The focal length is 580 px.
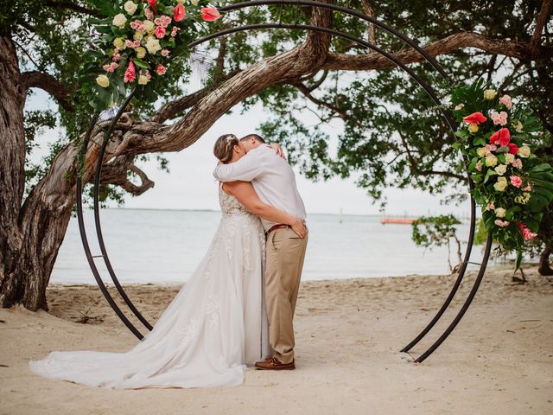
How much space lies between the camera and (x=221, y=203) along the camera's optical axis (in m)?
4.92

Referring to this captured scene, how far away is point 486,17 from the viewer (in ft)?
25.7

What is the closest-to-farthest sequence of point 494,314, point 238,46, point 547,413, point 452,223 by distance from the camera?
1. point 547,413
2. point 494,314
3. point 238,46
4. point 452,223

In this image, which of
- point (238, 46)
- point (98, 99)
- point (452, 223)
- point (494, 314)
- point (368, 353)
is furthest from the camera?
point (452, 223)

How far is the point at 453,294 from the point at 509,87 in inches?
176

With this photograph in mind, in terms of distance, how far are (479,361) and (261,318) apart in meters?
1.95

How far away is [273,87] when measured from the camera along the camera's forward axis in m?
8.98

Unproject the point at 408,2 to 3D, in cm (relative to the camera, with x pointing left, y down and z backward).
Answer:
(-161, -251, -707)

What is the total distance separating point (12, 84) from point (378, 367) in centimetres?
478

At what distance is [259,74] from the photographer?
240 inches

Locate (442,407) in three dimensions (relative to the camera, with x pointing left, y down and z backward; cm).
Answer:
(-106, 128, -368)

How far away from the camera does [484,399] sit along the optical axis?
3.87 metres

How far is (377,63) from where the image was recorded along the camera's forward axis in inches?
253

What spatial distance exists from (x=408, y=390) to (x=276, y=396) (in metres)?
0.95

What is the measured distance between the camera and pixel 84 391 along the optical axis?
3811 millimetres

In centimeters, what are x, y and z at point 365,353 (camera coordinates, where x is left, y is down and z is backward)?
(-84, 138, -545)

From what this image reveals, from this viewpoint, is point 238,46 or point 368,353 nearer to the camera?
point 368,353

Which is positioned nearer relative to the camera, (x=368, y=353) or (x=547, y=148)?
(x=368, y=353)

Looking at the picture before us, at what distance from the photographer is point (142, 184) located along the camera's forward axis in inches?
333

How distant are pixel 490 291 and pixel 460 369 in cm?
459

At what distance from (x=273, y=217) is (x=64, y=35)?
165 inches

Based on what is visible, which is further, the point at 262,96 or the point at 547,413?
the point at 262,96

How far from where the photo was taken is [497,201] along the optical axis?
14.6 ft
